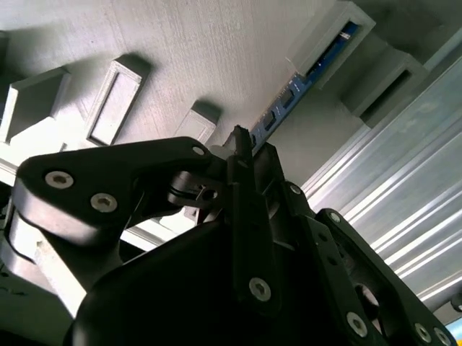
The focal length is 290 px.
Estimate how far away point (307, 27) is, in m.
0.145
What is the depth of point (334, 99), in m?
0.164
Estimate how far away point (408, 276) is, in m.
0.245
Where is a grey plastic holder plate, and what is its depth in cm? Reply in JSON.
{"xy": [127, 73], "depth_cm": 15.1}
